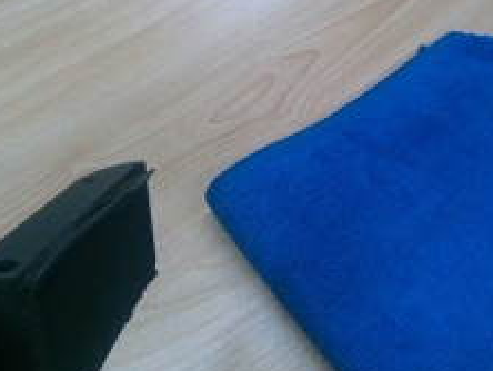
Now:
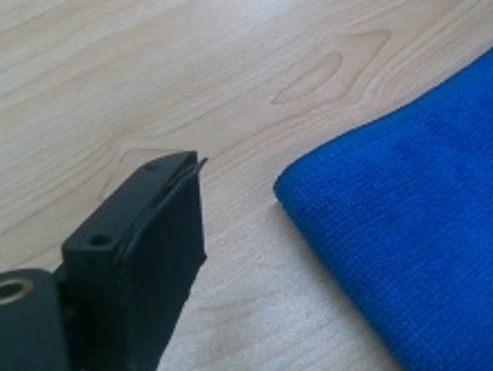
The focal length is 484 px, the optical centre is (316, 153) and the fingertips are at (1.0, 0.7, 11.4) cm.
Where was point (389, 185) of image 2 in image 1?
[304, 190]
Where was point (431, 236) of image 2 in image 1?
[342, 232]
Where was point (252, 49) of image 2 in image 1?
[192, 75]
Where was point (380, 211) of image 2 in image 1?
[294, 213]
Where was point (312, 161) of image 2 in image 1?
[235, 172]
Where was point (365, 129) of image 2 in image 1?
[287, 142]
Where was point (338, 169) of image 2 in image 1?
[258, 179]
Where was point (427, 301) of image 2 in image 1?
[335, 288]
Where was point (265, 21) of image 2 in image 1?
[204, 48]
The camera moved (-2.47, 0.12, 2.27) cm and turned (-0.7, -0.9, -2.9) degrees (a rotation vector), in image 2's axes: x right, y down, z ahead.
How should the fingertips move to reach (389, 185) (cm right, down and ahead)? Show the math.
Same point in image 1: (304, 190)
Lens distortion: small
With the camera's turn undone = (304, 190) rotated by (0.7, 0.9, 2.9) degrees = (310, 184)
Parallax in x = 310 - 389 = -79 px
Pixels from centre = 310 - 316 = -6 px
Depth = (focal length × move right - pixels from centre × move ahead) / parallax = (484 × (-2.47) - (-6) × 2.27) / (-79) = (-1195.48 - (-13.62)) / (-79) = -1181.86 / (-79) = 15.0 cm
Right of the camera = (x - centre x) × depth / focal length = (389 - 316) × 15.0 / 484 = 2.3 cm
Down from the camera = (y - centre y) × depth / focal length = (185 - 153) × 15.0 / 484 = 1.0 cm
From the fingertips = (right, down, depth) - fingertips = (2.3, 1.0, 15.0) - (1.0, 0.7, 11.4) = (1.3, 0.3, 3.6) cm
Between the fingers? no
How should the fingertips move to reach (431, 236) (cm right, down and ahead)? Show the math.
Same point in image 1: (342, 232)
Lens distortion: small
With the camera's turn undone = (342, 232) rotated by (0.7, 0.9, 2.9) degrees = (346, 227)
Parallax in x = 346 - 431 = -85 px
Pixels from centre = 346 - 316 = 30 px
Depth = (focal length × move right - pixels from centre × move ahead) / parallax = (484 × (-2.47) - 30 × 2.27) / (-85) = (-1195.48 - 68.1) / (-85) = -1263.58 / (-85) = 14.9 cm
Right of the camera = (x - centre x) × depth / focal length = (431 - 316) × 14.9 / 484 = 3.5 cm
Down from the camera = (y - centre y) × depth / focal length = (236 - 153) × 14.9 / 484 = 2.6 cm
From the fingertips = (right, down, depth) - fingertips = (3.5, 2.6, 14.9) - (1.0, 0.7, 11.4) = (2.5, 1.9, 3.5) cm
Between the fingers? no
